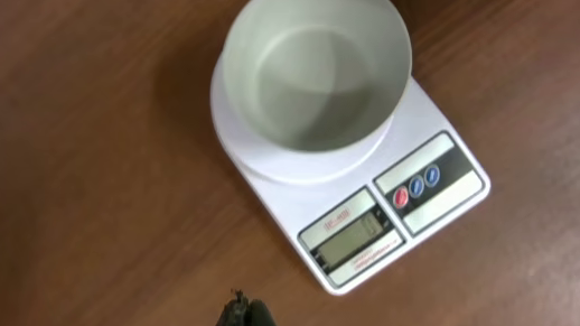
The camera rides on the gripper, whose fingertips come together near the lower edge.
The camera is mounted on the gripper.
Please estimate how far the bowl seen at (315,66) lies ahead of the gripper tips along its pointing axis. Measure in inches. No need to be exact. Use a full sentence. The axial distance from the jaws to the bowl seen at (315,66) is 9 in.
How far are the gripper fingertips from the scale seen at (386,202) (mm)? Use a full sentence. The scale seen at (386,202) sits 218 mm from the gripper's fingertips.
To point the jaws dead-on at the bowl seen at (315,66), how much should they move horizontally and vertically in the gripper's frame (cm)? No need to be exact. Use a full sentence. The alignment correction needed for the bowl seen at (315,66) in the gripper's frame is 5 cm to the right and 4 cm up.
